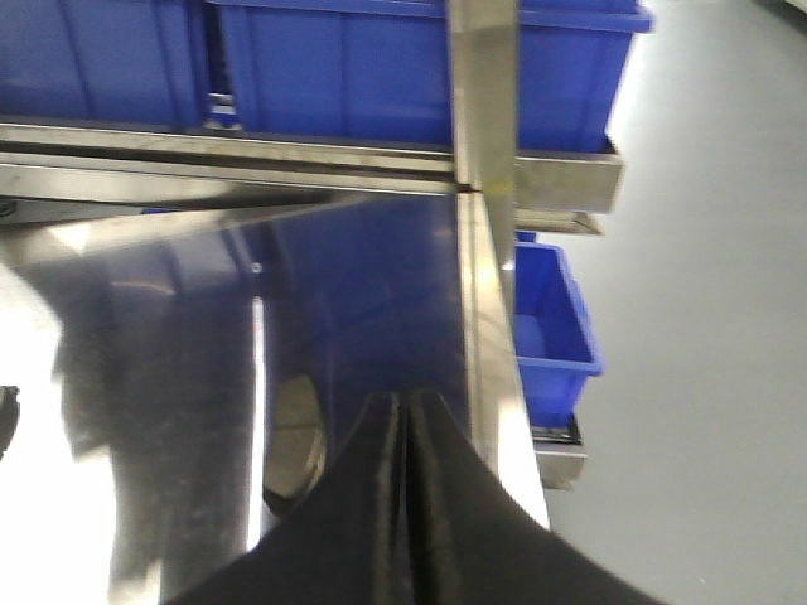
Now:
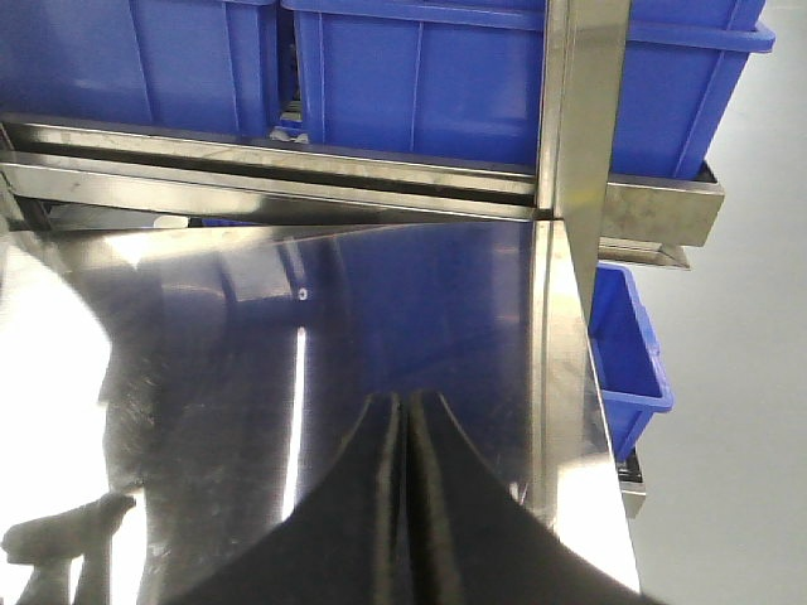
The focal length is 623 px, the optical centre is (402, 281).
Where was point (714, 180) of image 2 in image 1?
[615, 152]
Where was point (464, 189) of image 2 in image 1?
[390, 169]
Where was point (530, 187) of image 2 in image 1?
[449, 164]
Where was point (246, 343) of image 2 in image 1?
[191, 314]
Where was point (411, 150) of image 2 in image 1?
[341, 134]
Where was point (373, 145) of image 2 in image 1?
[304, 131]
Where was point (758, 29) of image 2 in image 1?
[638, 11]
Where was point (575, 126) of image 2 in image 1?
[484, 105]
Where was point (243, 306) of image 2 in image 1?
[190, 283]
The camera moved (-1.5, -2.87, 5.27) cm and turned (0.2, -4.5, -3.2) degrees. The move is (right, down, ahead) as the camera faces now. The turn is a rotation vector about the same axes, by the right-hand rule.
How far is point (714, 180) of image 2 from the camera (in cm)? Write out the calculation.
Match in image 1: (615, 152)
Lens distortion: small
With the camera's turn undone = (615, 152) rotated by (-0.2, 4.5, 3.2) degrees = (678, 164)
Parallax in x = 678 - 714 = -36 px
Pixels from centre = 678 - 402 = 276 px
Depth = (focal length · move right - pixels from centre · move ahead) / parallax = (623 · (-1.5) - 276 · 5.27) / (-36) = (-934.5 - 1454.52) / (-36) = -2389.02 / (-36) = 66.4 cm
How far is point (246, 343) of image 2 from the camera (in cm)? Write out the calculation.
Match in image 1: (191, 314)
Lens distortion: small
With the camera's turn undone = (191, 314) rotated by (-0.2, 4.5, 3.2) degrees = (243, 305)
Parallax in y = 305 - 343 = -38 px
Pixels from centre = 305 - 281 = 24 px
Depth = (focal length · move down - pixels from centre · move ahead) / parallax = (623 · (-2.87) - 24 · 5.27) / (-38) = (-1788.01 - 126.48) / (-38) = -1914.49 / (-38) = 50.4 cm
